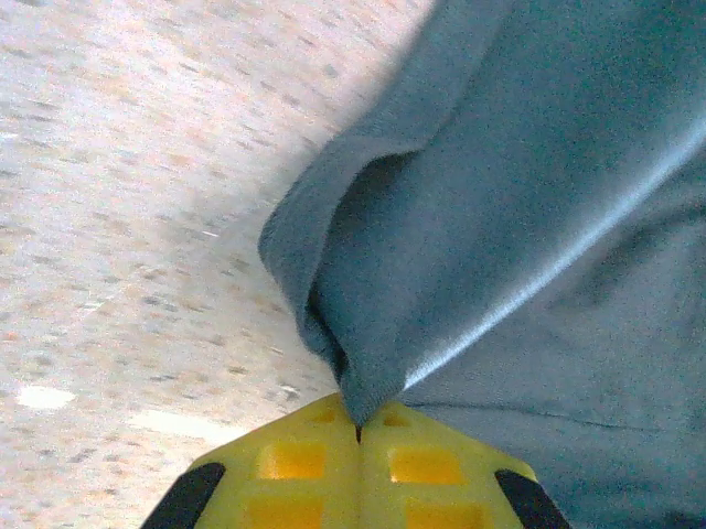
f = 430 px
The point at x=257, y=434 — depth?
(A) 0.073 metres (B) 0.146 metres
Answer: A
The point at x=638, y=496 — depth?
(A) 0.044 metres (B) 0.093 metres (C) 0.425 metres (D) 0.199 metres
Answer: D
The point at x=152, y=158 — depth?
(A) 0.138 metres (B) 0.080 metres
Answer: A
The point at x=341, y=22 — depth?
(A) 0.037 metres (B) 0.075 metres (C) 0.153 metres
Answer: C
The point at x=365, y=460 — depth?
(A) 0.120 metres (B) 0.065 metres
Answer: B
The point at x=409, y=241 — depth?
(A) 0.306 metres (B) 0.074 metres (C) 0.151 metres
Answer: C
